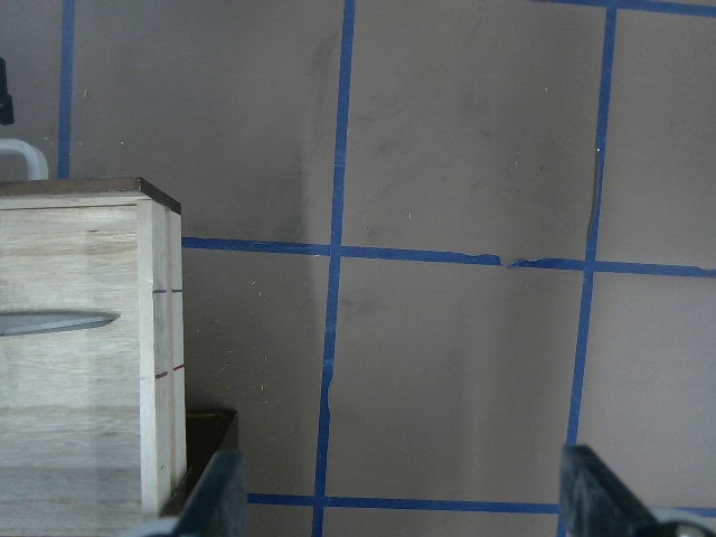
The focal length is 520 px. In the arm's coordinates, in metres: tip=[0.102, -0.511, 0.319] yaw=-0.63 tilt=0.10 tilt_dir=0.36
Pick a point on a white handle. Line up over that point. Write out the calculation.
White handle: pixel (36, 161)
Going straight down, the gripper lands at: (358, 324)
Offset right in the picture ≈ -0.207 m
Offset up in the picture ≈ 0.128 m
Picture right, in the arm's axes = (cos(yaw), sin(yaw)) = (cos(-0.63), sin(-0.63)) = (0.808, -0.589)
Picture up, in the arm's axes = (-sin(yaw), cos(yaw)) = (0.589, 0.808)
Move = offset right × picture right + offset up × picture up = -0.207 × (0.808, -0.589) + 0.128 × (0.589, 0.808) = (-0.092, 0.225) m
Goal = tip + move = (0.102, -0.511) + (-0.092, 0.225) = (0.010, -0.286) m
Distance to move = √((-0.092)² + 0.225²) = 0.243 m
Lined up before moving (within 0.02 m)? 0.243 ≥ 0.02, so no
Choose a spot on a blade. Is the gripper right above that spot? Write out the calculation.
Blade: pixel (18, 323)
Going straight down, the gripper lands at: (358, 324)
Offset right in the picture ≈ -0.233 m
Offset up in the picture ≈ 0.023 m
Picture right, in the arm's axes = (cos(yaw), sin(yaw)) = (cos(-0.63), sin(-0.63)) = (0.808, -0.589)
Picture up, in the arm's axes = (-sin(yaw), cos(yaw)) = (0.589, 0.808)
Move = offset right × picture right + offset up × picture up = -0.233 × (0.808, -0.589) + 0.023 × (0.589, 0.808) = (-0.175, 0.156) m
Goal = tip + move = (0.102, -0.511) + (-0.175, 0.156) = (-0.073, -0.355) m
Distance to move = √((-0.175)² + 0.156²) = 0.234 m
Lined up (within 0.02 m)? 0.234 ≥ 0.02, so no
